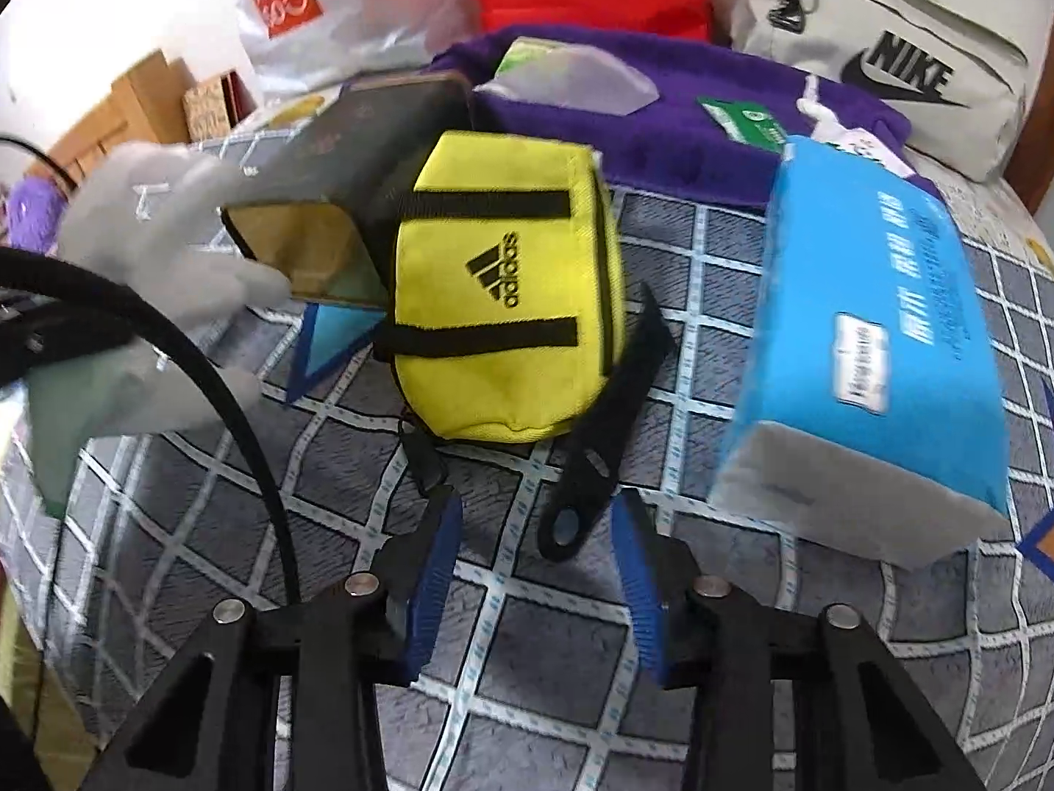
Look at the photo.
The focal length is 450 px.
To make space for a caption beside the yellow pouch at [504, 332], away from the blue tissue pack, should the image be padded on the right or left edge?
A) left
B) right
A
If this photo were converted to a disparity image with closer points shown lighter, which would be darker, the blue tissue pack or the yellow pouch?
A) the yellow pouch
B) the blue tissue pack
A
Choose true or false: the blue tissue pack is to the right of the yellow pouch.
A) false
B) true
B
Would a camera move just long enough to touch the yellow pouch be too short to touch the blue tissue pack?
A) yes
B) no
B
